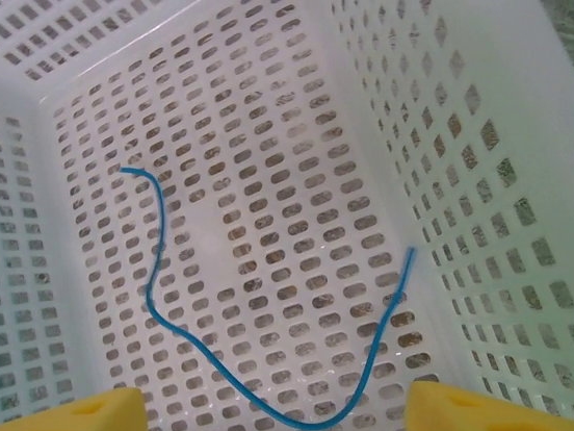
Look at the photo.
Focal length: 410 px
Tell me if the tool tip is pointed at the white basket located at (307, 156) with no more than 0.5 inches of miss.
No.

Estimate how far from the lens the white basket is. Answer in inches.
From the viewpoint of this photo, the white basket is 8.0 inches away.

